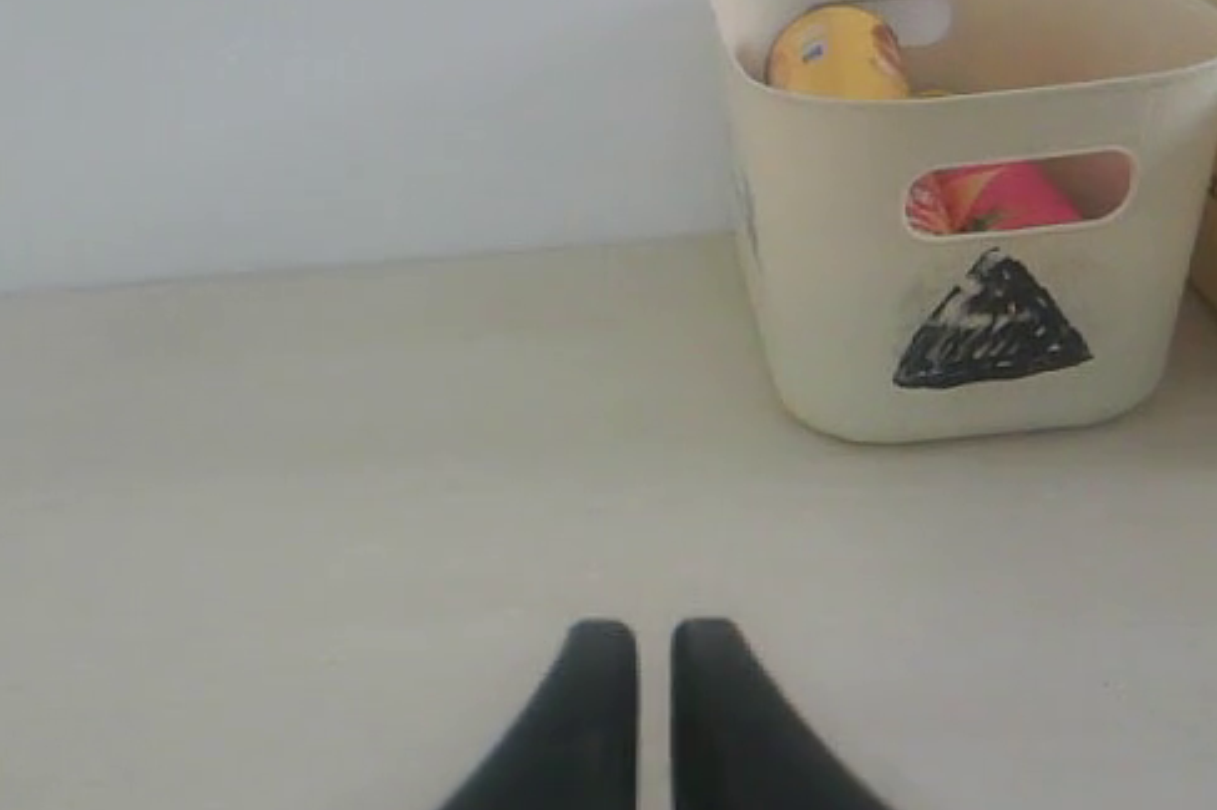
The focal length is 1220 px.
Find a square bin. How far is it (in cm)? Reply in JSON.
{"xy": [1026, 31], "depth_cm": 60.0}
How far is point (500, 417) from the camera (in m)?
0.53
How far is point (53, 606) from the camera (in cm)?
44.6
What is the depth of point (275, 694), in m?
0.40
